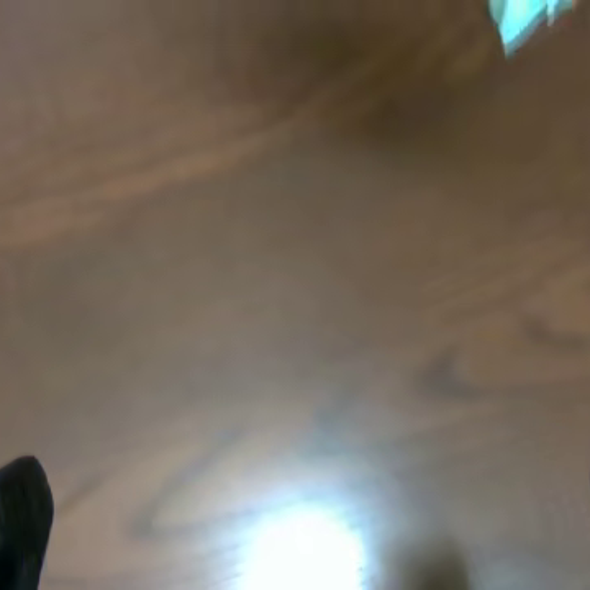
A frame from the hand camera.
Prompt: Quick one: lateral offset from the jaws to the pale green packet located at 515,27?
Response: 145 millimetres right, more or less.

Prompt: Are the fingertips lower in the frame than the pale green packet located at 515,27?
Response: Yes.

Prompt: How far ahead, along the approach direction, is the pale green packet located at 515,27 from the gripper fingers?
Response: 344 millimetres more.

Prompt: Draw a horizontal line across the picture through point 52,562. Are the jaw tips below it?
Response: No.

